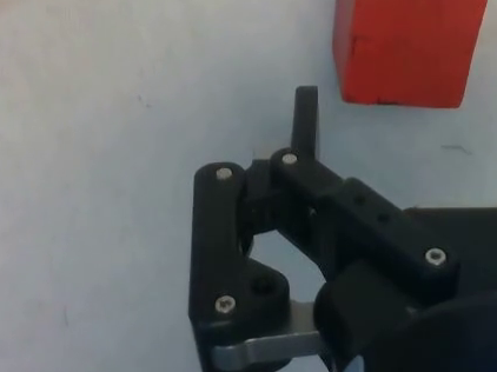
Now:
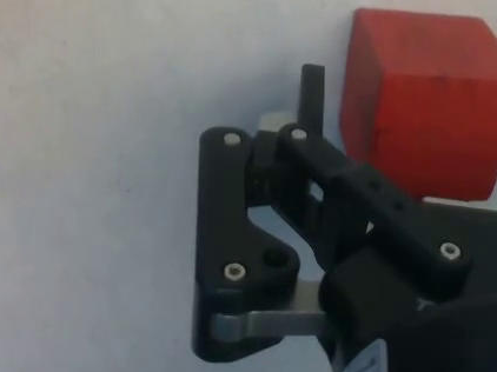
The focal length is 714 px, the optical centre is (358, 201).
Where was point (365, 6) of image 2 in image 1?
out of view
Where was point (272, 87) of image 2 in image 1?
[271, 12]
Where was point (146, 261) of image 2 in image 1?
[165, 176]
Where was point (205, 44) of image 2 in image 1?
out of view
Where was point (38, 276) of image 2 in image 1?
[71, 186]
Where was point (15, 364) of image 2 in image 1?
[53, 270]
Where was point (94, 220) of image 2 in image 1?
[119, 135]
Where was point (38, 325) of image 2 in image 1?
[72, 233]
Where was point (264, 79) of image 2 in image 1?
[264, 4]
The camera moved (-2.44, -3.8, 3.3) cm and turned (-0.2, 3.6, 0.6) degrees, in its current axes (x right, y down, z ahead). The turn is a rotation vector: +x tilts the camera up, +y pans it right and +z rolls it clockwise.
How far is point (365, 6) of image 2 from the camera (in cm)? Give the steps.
Same point in image 1: out of view, so can't triangulate
Estimated depth ≈ 25.5 cm
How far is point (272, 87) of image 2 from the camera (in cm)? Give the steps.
Same point in image 1: (271, 12)
Lens distortion: small
With the camera's turn undone = (271, 12) rotated by (0.2, -3.6, -0.6) degrees = (223, 9)
Parallax in y = 9 - 87 = -78 px
Pixels from centre = 9 - 201 = -192 px
Depth = (focal length × move down - pixels from centre × move ahead) / parallax = (714 × (-3.8) - (-192) × 3.3) / (-78) = (-2713.2 - (-633.6)) / (-78) = -2079.6 / (-78) = 26.7 cm
